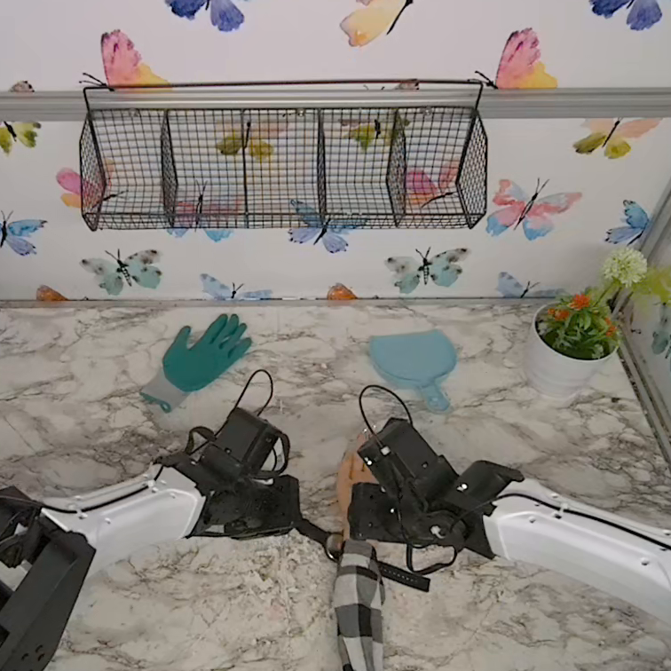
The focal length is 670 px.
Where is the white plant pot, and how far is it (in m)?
(573, 351), 1.031 m
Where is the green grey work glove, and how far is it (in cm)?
(187, 367), 113.5 cm
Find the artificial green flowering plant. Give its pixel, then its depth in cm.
(568, 324), 97.4 cm
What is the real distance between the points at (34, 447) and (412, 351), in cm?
64.5
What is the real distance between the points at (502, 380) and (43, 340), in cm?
79.9
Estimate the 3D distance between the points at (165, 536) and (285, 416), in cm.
47.6
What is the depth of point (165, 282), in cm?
124.7
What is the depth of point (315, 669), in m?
0.837
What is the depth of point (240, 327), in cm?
118.1
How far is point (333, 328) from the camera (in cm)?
120.8
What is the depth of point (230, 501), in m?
0.704
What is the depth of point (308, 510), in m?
0.972
